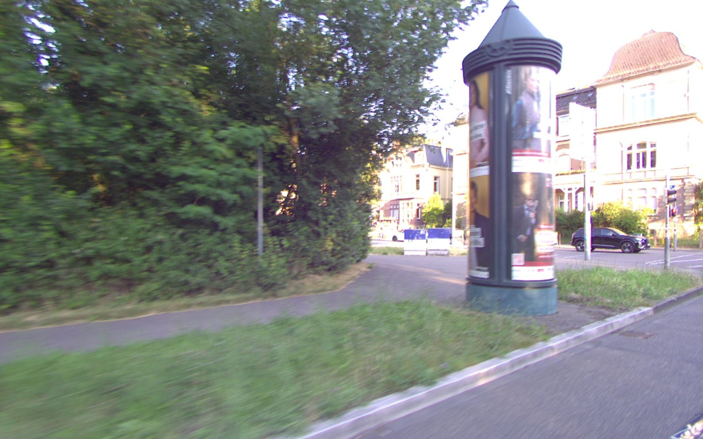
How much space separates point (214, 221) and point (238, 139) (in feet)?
5.67

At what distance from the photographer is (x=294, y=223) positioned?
1076 cm

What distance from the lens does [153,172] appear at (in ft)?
26.7

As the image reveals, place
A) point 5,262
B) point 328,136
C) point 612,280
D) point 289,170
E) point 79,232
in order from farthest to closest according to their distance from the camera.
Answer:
point 328,136 → point 289,170 → point 612,280 → point 79,232 → point 5,262

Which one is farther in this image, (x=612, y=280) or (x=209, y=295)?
(x=612, y=280)

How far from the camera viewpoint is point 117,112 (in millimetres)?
7266

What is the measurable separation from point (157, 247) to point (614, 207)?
39.9m

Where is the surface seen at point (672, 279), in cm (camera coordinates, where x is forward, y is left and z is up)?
(1025, -770, -138)

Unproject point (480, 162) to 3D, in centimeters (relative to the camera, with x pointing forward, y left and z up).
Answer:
(732, -222, 95)

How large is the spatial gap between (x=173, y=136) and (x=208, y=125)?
0.81 metres

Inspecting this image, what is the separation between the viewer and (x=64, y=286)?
6980 millimetres

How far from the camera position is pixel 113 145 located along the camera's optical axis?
23.9 ft

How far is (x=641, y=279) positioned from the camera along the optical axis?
1012 cm

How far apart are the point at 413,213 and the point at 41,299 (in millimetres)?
53740

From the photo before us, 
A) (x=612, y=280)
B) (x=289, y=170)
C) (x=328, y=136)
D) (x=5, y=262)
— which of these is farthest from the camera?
(x=328, y=136)

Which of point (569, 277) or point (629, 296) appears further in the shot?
point (569, 277)

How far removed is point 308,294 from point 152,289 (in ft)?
9.60

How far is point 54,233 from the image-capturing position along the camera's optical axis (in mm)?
7286

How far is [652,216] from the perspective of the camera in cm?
3828

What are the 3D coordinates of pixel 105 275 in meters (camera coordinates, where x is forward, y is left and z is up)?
(8.78, 5.16, -1.14)

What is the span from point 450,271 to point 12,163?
10.7m

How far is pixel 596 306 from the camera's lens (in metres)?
7.59

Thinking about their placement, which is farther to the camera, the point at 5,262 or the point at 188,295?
the point at 188,295
